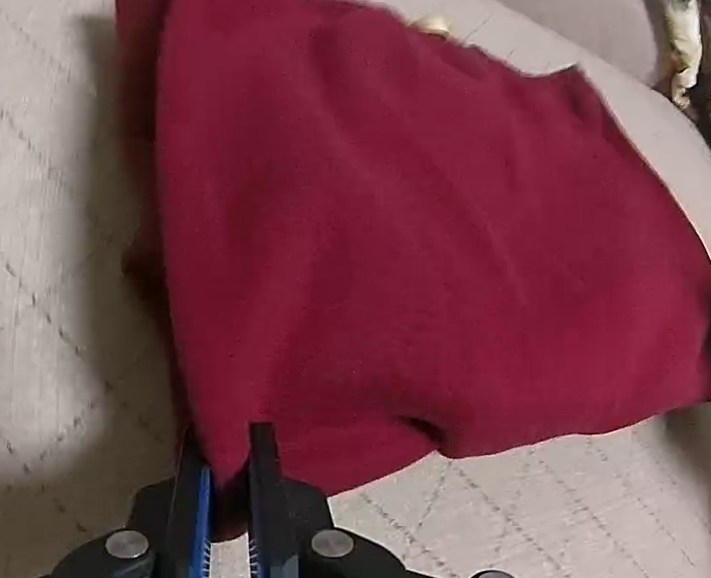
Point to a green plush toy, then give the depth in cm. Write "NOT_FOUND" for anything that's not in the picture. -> NOT_FOUND
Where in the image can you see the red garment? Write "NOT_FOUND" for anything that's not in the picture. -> 391,221
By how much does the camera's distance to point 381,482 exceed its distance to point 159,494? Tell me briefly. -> The difference in camera distance, point 381,482 minus point 159,494, is 7.4 centimeters.
